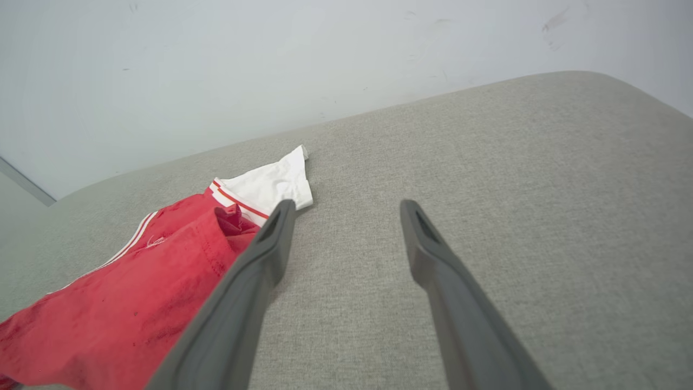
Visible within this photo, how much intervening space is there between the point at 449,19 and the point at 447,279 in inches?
21.39

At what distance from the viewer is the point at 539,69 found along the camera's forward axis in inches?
20.16

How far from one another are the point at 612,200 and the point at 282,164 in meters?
0.312

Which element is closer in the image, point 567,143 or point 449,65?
point 567,143

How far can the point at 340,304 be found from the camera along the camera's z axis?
0.195 meters

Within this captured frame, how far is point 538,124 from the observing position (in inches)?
11.15

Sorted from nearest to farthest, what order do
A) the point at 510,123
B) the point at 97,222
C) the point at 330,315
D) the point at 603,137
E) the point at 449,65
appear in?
the point at 330,315, the point at 603,137, the point at 510,123, the point at 97,222, the point at 449,65

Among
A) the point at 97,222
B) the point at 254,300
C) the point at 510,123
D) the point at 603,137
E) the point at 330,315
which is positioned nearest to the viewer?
the point at 254,300

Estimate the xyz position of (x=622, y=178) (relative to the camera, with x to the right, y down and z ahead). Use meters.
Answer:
(0.232, -0.011, 0.209)

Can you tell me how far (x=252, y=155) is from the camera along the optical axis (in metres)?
0.408

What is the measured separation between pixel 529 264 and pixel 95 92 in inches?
33.81

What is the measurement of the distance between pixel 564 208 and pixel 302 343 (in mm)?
225

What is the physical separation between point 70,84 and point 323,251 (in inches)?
29.98

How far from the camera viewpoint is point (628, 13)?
0.438 metres

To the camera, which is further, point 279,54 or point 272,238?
point 279,54

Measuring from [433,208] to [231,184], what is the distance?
231 millimetres

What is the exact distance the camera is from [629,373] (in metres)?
0.129

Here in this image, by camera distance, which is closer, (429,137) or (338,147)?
(429,137)

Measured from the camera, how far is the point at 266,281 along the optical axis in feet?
0.251

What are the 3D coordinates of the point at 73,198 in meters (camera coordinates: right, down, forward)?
(-0.556, 0.013, 0.513)

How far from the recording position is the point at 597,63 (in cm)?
49.6

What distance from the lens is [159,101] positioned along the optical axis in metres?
0.588

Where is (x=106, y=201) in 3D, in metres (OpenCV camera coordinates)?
(-0.407, 0.016, 0.435)
